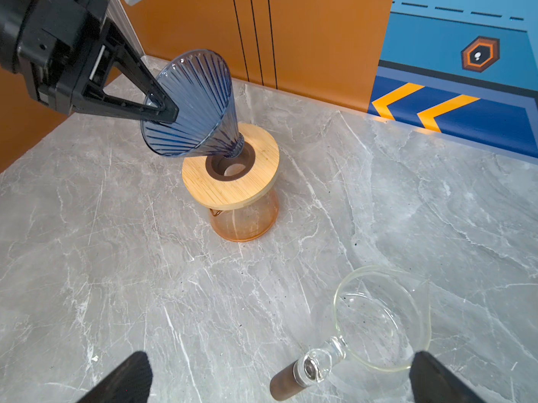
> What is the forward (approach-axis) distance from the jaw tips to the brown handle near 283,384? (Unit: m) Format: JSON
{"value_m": 0.076}
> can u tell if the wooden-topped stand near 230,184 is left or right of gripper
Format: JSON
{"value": "left"}
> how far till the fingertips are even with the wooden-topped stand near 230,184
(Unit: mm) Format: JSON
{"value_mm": 217}
